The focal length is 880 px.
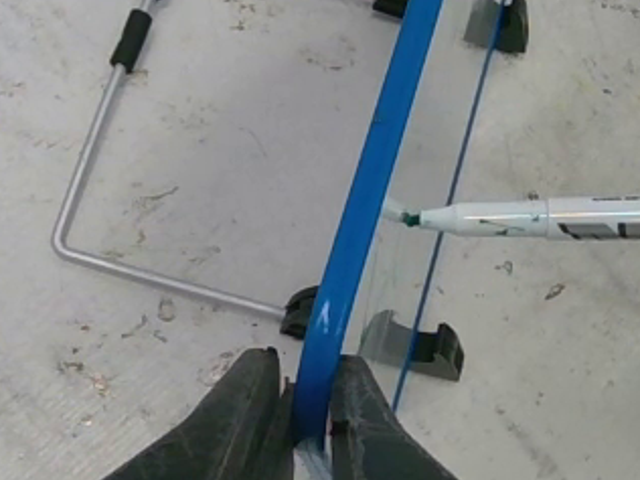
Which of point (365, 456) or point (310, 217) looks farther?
point (310, 217)

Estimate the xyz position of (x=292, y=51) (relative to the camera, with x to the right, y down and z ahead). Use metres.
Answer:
(-0.012, -0.085, 0.400)

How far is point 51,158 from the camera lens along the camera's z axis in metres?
0.365

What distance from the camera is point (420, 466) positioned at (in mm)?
92

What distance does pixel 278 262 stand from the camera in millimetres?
365

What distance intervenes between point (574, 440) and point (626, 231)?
18.6 centimetres

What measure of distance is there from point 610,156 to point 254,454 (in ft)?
1.144

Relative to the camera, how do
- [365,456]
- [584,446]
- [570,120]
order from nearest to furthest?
[365,456]
[584,446]
[570,120]

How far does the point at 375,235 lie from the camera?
13.8cm

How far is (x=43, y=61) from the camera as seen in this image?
379 millimetres

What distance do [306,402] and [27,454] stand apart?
0.748 feet

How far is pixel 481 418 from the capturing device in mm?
356

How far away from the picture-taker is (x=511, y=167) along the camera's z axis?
398 mm

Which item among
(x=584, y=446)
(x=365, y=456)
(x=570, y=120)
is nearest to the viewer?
(x=365, y=456)

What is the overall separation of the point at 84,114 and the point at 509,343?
0.204 metres

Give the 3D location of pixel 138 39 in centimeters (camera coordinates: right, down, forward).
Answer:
(-7.9, -8.7, 38.7)

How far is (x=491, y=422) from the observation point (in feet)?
1.169

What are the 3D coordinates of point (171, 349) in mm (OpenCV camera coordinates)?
(-58, 43, 346)

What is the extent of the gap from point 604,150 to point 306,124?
0.141m

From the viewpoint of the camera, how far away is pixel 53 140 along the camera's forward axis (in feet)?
1.206

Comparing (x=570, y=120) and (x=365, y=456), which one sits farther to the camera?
(x=570, y=120)
